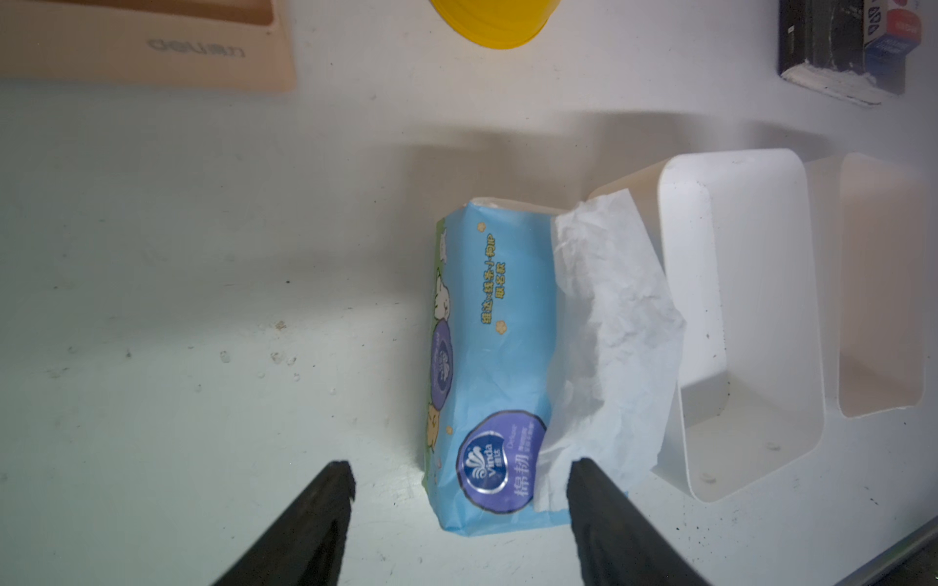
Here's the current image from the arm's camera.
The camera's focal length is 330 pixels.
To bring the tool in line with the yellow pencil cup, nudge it right.
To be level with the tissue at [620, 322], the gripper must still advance 1.9 in.
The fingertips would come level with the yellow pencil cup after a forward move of 6.4 in.
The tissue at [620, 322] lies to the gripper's right.
